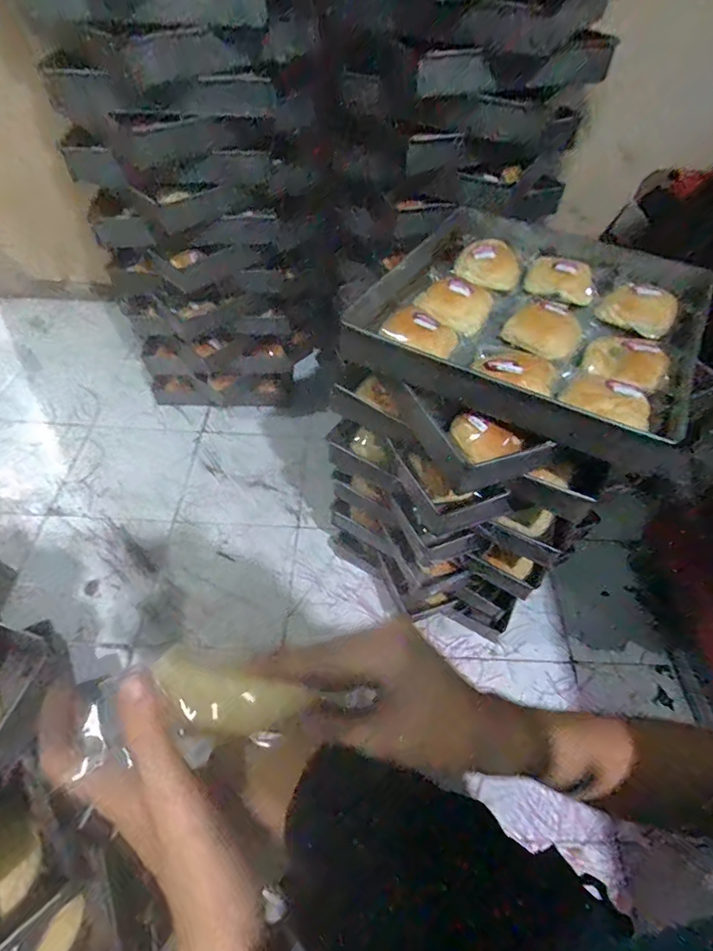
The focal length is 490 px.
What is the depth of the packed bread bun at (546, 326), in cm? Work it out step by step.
Endpoints: (507, 320), (579, 346)
Real span ≈ 10.9 cm
Span in pixels = √((579 − 507)² + (346 − 320)²) = 77 px
Distance from the camera = focal length × real span ÷ span in pixels = 490 × 10.9 ÷ 77 = 69.4 cm
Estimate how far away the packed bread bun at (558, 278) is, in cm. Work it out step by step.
Endpoints: (526, 273), (594, 289)
Real span ≈ 11.2 cm
Span in pixels = √((594 − 526)² + (289 − 273)²) = 70 px
Distance from the camera = focal length × real span ÷ span in pixels = 490 × 11.2 ÷ 70 = 78.4 cm
